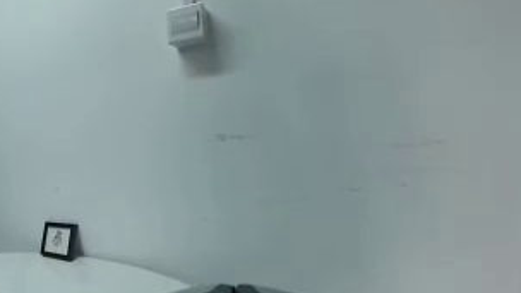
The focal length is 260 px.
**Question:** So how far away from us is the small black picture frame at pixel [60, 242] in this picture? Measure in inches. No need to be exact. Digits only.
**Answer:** 28

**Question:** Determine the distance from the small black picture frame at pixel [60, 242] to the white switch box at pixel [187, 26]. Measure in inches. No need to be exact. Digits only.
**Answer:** 29

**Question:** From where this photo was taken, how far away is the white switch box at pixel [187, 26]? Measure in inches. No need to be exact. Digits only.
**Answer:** 21

